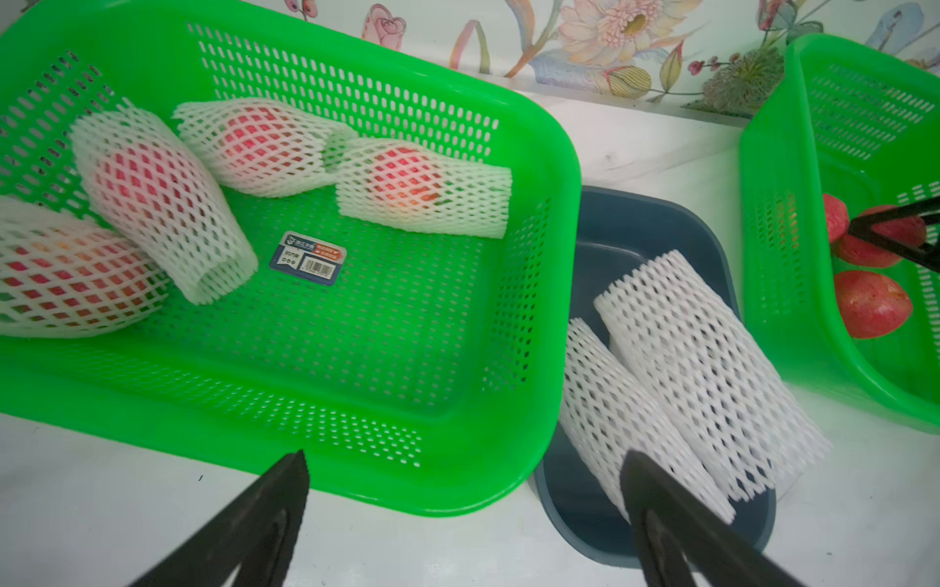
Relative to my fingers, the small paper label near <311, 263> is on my left.
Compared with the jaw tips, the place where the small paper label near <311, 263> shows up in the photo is higher.
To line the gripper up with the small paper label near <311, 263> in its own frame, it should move 0.128 metres to the left and 0.020 metres down.
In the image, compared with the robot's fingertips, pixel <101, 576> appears lower.
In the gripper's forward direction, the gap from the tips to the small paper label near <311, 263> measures 0.189 metres.
